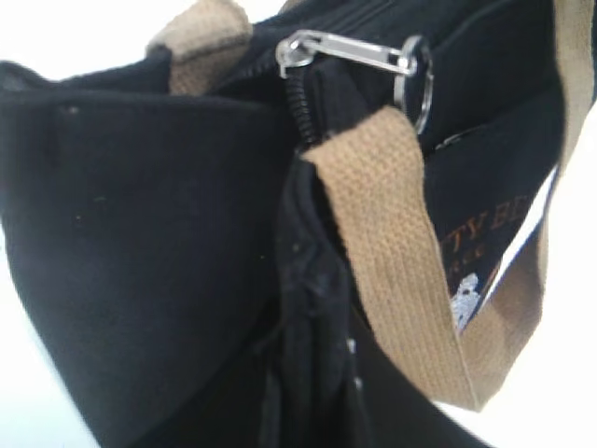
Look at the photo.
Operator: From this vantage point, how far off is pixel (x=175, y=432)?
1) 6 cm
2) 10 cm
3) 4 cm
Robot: 1)
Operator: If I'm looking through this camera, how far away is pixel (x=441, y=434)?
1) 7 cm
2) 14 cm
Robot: 1)
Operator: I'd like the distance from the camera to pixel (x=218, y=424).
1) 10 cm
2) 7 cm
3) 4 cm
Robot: 2)
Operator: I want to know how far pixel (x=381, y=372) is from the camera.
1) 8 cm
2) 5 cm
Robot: 1)
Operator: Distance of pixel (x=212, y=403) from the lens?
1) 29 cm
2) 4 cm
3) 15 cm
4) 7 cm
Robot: 4)
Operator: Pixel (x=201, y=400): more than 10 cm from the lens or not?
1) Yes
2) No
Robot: 2)
